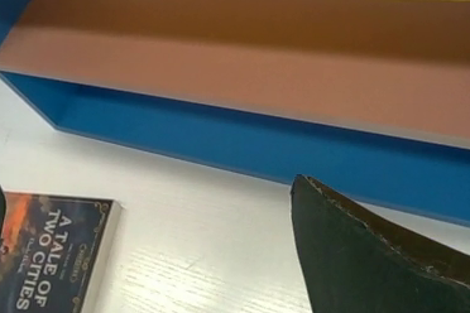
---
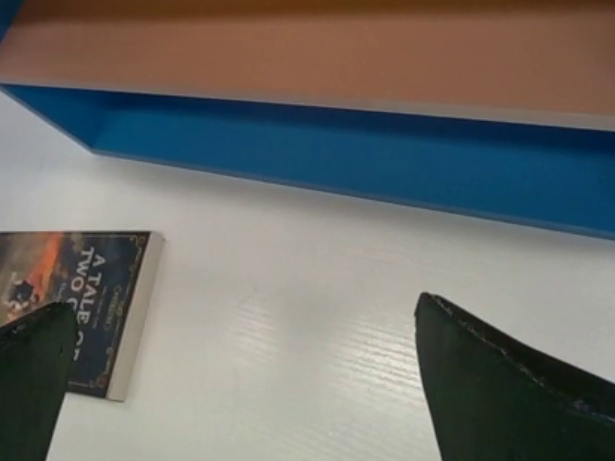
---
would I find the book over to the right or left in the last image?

left

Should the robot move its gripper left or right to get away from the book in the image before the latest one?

right

